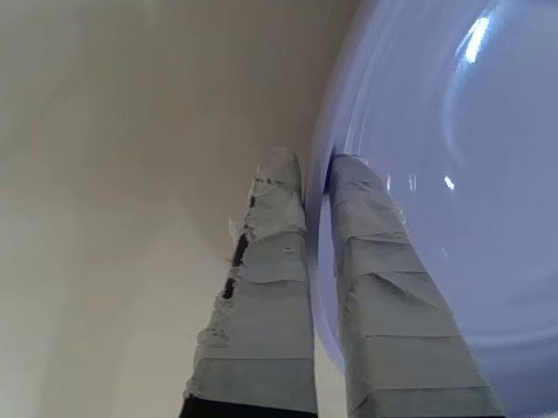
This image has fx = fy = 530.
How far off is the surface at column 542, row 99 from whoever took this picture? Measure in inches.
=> 7.7 inches
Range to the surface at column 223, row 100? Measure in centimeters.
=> 15.1 centimeters
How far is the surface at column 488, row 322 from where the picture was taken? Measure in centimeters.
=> 24.8 centimeters
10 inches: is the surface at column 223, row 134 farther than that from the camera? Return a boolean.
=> false
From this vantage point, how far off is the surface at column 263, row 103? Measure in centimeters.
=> 15.1 centimeters
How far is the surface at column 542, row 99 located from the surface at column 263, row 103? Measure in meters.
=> 0.111 meters
